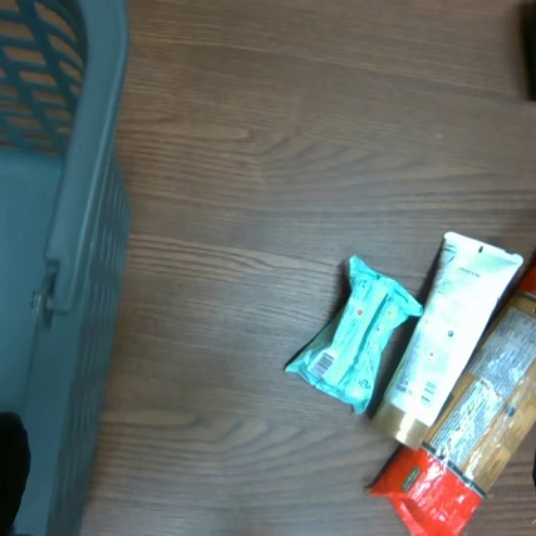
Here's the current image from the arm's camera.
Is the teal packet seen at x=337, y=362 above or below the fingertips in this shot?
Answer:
The teal packet seen at x=337, y=362 appears above the fingertips in the shot.
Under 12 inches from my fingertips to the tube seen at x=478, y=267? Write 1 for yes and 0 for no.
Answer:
0
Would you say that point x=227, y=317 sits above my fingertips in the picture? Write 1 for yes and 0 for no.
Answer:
1.
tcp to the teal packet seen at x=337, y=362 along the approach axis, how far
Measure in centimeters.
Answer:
That'd be 29.0 centimeters.
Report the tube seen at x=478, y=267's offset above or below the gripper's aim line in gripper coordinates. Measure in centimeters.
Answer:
Go 13.0 centimeters down.
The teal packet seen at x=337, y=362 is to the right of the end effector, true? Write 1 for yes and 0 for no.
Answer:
1
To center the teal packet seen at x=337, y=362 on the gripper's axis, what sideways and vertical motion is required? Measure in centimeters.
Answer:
Go 5.7 centimeters right and 19.9 centimeters down.
